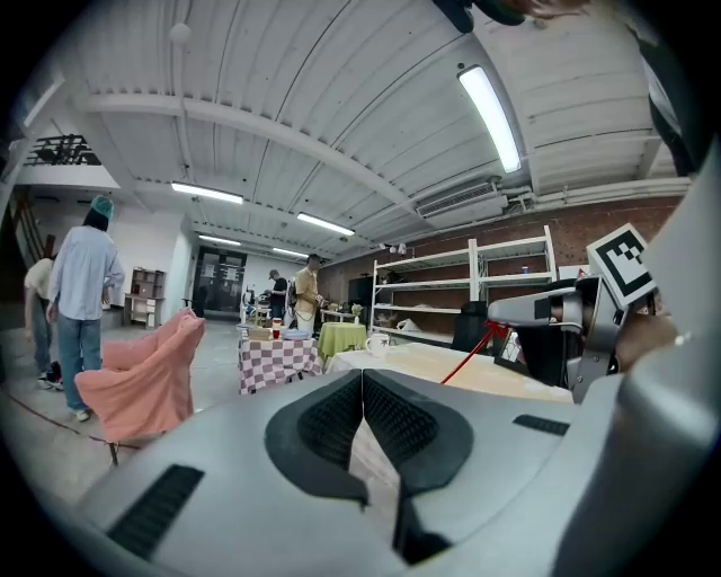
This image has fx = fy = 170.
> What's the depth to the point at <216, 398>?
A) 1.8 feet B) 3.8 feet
B
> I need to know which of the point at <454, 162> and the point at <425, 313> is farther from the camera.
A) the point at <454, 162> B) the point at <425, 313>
B
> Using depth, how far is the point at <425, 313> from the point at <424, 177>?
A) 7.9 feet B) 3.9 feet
A
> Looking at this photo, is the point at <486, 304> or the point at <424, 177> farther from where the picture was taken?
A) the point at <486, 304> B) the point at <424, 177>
B
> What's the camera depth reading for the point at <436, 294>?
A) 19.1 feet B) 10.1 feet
B
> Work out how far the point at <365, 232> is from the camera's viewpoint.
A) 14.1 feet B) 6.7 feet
A
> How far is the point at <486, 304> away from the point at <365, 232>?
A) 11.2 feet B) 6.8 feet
A
